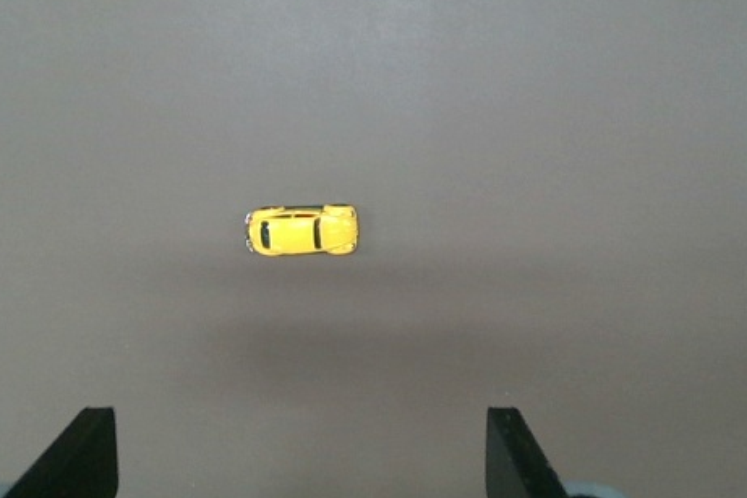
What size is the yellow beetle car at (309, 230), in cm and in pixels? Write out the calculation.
True span: about 10.7 cm
Endpoints: (247, 232), (359, 229)
Span in pixels = sqrt((359 - 247)^2 + (232 - 229)^2) = 112 px
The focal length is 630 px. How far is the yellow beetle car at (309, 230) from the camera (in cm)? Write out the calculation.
Depth = focal length * true span / span in pixels = 630 * 10.7 / 112 = 60.2 cm
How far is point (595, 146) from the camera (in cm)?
60.3
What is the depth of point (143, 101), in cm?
61.5
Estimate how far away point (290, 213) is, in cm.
60.2
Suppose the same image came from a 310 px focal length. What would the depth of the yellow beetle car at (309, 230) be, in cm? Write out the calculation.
Depth = focal length * true span / span in pixels = 310 * 10.7 / 112 = 29.6 cm
